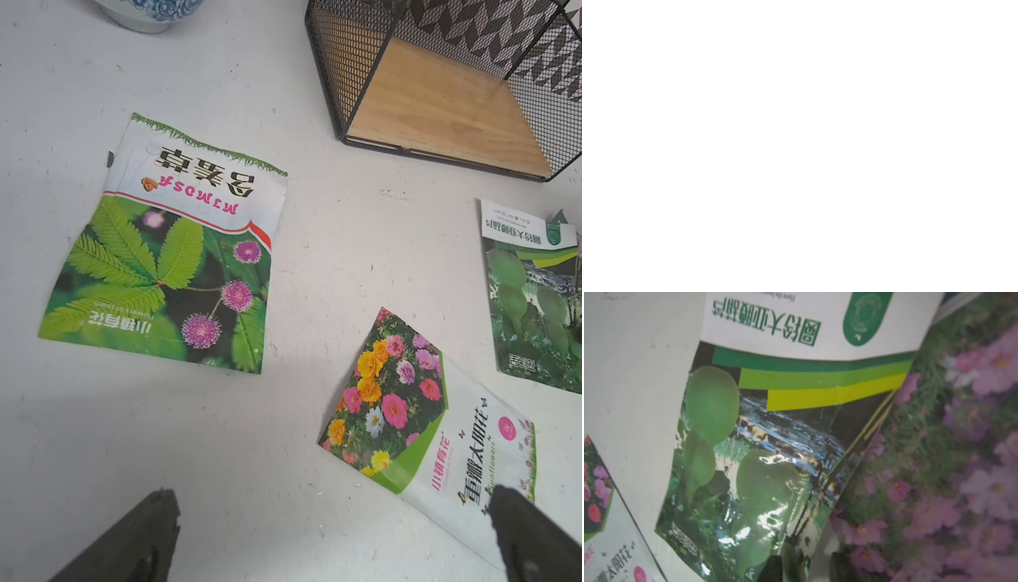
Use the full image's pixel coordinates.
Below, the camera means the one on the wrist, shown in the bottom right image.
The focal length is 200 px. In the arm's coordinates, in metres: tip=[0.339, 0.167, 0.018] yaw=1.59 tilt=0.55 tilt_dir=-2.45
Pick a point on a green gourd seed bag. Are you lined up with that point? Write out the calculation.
Green gourd seed bag: at (758, 447)
Where the gripper would land: (800, 557)
Offset right in the picture ≈ -0.022 m
Offset up in the picture ≈ 0.049 m
Picture right, in the arm's axes = (cos(yaw), sin(yaw)) = (cos(1.59), sin(1.59)) = (-0.019, 1.000)
Picture up, in the arm's axes = (-sin(yaw), cos(yaw)) = (-1.000, -0.019)
Move = offset right * picture right + offset up * picture up = -0.022 * (-0.019, 1.000) + 0.049 * (-1.000, -0.019) = (-0.049, -0.023) m
New position = tip + move = (0.339, 0.167) + (-0.049, -0.023) = (0.290, 0.144) m
Distance to move = sqrt((-0.049)^2 + (-0.023)^2) = 0.054 m
Lined up (within 0.02 m)? 0.054 >= 0.02, so no
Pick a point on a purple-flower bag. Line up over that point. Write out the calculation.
Purple-flower bag: at (972, 447)
Where the gripper would land: (800, 557)
Offset right in the picture ≈ 0.065 m
Offset up in the picture ≈ 0.051 m
Picture right, in the arm's axes = (cos(yaw), sin(yaw)) = (cos(1.59), sin(1.59)) = (-0.019, 1.000)
Picture up, in the arm's axes = (-sin(yaw), cos(yaw)) = (-1.000, -0.019)
Move = offset right * picture right + offset up * picture up = 0.065 * (-0.019, 1.000) + 0.051 * (-1.000, -0.019) = (-0.052, 0.064) m
New position = tip + move = (0.339, 0.167) + (-0.052, 0.064) = (0.287, 0.231) m
Distance to move = sqrt((-0.052)^2 + 0.064^2) = 0.082 m
Lined up before the move (within 0.02 m)? 0.082 >= 0.02, so no
